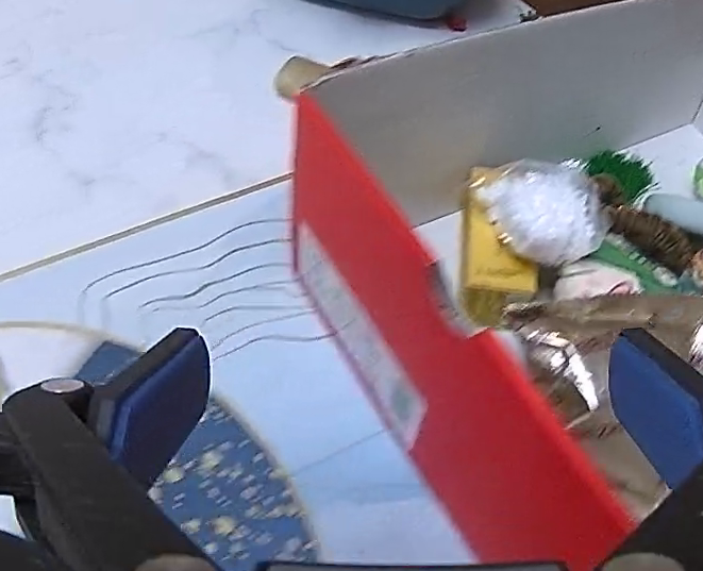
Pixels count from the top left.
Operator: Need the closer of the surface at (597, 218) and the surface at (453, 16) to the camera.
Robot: the surface at (597, 218)
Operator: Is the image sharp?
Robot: No, it looks soft and somewhat blurry.
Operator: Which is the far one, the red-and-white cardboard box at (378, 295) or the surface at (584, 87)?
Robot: the surface at (584, 87)
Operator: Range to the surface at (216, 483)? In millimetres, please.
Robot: around 310 mm
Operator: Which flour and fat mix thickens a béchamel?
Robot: A roux
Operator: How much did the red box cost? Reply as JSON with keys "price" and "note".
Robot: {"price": null, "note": "The price can't be told from the photo."}
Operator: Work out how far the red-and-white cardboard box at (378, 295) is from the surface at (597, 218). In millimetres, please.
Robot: around 119 mm
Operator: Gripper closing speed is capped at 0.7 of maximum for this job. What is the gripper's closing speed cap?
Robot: 0.7 of maximum
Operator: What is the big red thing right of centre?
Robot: It is an open box with a red outside and a pale inside, holding assorted items.
